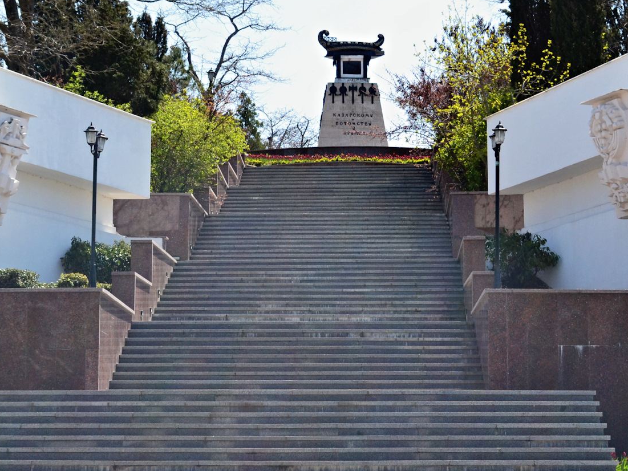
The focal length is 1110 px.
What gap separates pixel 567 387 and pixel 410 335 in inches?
138

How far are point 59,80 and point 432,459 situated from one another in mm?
21710

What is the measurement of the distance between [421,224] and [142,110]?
1185cm

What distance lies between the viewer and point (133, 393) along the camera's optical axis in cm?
1493

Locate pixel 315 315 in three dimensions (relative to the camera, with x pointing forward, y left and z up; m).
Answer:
(19.23, -0.03, -1.38)

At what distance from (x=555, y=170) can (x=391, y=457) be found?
982 cm

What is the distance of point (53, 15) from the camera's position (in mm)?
30760

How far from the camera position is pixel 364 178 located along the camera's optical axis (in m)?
29.0

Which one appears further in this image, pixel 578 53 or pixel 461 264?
pixel 578 53

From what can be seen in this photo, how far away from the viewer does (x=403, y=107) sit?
116 feet

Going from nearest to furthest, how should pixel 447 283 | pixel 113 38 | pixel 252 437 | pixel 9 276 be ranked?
pixel 252 437 → pixel 9 276 → pixel 447 283 → pixel 113 38

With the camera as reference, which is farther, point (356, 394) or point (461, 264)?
point (461, 264)

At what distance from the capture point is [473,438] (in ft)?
44.8

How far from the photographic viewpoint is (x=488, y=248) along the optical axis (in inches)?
882

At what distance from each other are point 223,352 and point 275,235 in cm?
674

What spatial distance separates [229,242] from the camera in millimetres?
23835

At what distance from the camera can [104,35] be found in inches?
1214

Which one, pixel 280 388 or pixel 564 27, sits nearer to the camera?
pixel 280 388

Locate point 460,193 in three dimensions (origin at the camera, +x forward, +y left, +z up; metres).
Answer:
(24.30, -3.20, 0.93)

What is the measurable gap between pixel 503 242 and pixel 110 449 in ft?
36.2

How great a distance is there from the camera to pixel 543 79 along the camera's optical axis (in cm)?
3099

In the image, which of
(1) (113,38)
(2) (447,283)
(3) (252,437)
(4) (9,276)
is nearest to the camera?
(3) (252,437)

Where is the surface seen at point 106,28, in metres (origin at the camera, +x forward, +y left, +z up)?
(30.34, 5.66, 5.64)
